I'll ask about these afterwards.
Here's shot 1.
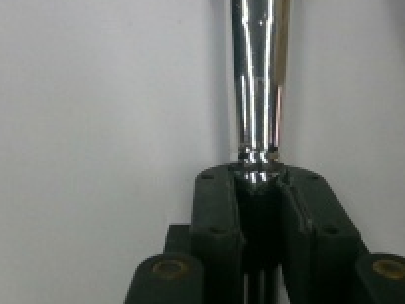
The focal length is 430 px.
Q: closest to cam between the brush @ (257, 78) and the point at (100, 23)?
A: the brush @ (257, 78)
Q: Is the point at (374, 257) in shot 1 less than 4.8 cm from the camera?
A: nope
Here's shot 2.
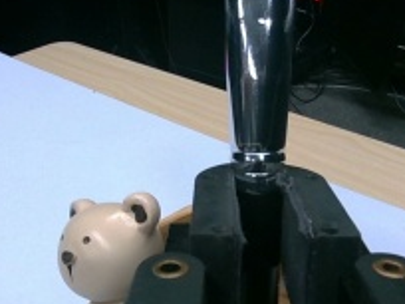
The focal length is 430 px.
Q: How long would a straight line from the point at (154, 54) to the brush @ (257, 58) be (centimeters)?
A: roughly 155.8 cm
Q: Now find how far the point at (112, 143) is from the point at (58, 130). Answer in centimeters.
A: roughly 5.2 cm
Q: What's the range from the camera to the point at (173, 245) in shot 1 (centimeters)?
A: roughly 7.8 cm
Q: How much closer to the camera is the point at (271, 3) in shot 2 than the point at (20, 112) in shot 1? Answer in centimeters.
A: 3.1 cm
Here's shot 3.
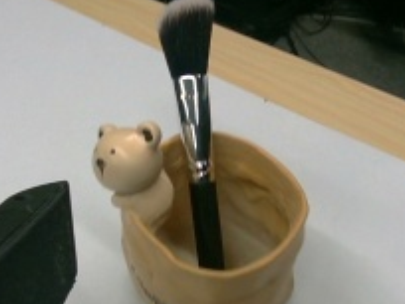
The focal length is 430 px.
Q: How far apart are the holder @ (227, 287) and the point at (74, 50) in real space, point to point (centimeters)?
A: roughly 31.9 cm
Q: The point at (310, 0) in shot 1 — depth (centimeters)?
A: roughly 10.6 cm
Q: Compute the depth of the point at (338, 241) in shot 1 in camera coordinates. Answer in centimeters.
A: roughly 6.7 cm
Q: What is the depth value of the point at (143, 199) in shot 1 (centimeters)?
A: roughly 11.0 cm
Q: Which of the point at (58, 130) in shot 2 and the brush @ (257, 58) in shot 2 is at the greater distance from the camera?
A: the point at (58, 130) in shot 2
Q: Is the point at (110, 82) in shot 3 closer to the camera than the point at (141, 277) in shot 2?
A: nope
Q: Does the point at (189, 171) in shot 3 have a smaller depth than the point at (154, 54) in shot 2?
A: yep
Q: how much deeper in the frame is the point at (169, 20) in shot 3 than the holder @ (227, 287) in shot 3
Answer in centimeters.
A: roughly 3.4 cm
